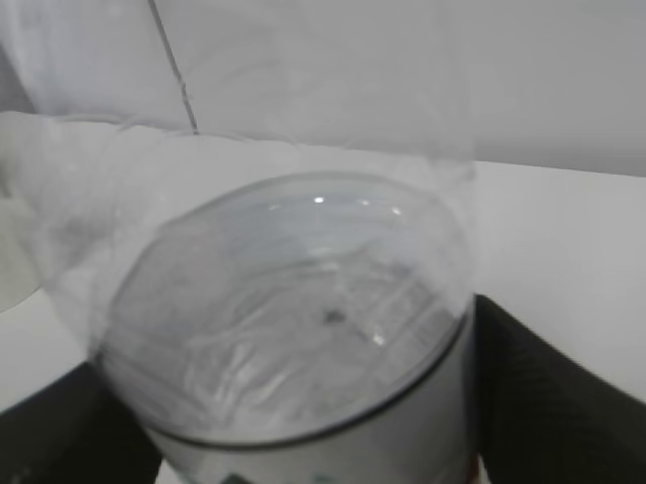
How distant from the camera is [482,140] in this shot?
35.6 cm

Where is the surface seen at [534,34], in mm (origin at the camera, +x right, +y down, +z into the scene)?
(124, -113, 297)

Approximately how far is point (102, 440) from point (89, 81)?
1.913 ft

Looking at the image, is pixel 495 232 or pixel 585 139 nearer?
pixel 495 232

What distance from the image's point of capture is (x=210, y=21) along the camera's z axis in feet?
1.40

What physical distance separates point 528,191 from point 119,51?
0.43m

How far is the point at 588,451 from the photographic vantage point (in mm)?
67

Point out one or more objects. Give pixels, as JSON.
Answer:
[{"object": "water", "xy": [293, 303]}]

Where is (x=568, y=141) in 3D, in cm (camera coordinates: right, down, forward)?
(15.9, -5.4, 32.5)

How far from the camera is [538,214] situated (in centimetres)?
28.2

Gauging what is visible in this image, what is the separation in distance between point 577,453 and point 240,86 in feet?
1.38

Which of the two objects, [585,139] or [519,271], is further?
[585,139]

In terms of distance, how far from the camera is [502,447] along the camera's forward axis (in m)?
0.09

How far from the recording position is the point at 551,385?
7.8cm

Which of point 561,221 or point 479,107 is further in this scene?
point 479,107

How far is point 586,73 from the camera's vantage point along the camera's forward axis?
29.5cm

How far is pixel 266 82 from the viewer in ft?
1.39

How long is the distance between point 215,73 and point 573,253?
0.34 meters
